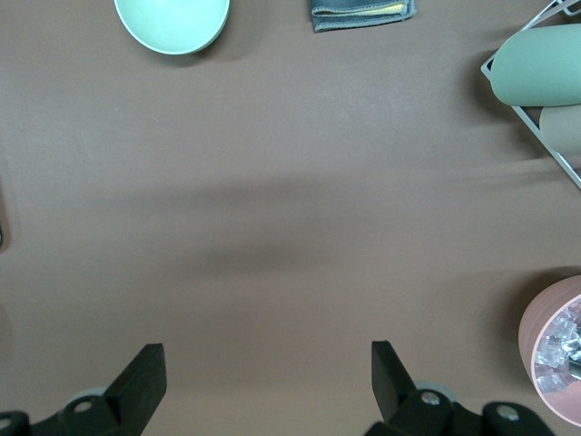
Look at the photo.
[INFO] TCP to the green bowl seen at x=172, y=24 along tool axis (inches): 12.3
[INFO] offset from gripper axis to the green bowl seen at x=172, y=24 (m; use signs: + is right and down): -0.138, -0.273
